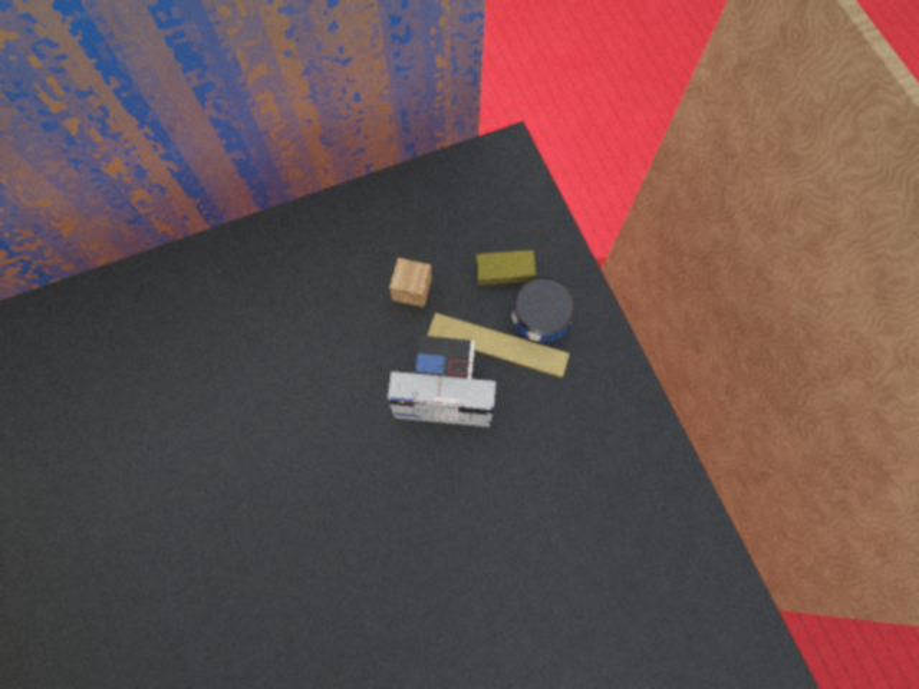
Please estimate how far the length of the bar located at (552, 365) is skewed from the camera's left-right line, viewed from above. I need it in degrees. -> approx. 18°
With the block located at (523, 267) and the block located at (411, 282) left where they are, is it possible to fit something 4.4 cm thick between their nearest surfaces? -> yes
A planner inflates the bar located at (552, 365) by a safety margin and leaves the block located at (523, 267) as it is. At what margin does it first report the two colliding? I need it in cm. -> approx. 6.2 cm
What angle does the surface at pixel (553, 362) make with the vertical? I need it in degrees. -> approx. 90°
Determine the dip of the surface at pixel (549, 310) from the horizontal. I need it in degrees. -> approx. 0°
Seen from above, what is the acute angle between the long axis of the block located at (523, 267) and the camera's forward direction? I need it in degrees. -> approx. 85°
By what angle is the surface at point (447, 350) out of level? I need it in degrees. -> approx. 10°
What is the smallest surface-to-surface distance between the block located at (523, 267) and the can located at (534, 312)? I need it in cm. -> approx. 0.8 cm
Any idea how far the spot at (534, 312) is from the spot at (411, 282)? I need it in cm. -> approx. 17.2 cm
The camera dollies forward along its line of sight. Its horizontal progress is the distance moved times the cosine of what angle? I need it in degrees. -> approx. 71°
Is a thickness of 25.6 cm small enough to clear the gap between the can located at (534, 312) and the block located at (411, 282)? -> no
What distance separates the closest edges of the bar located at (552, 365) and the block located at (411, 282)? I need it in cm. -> approx. 2.1 cm
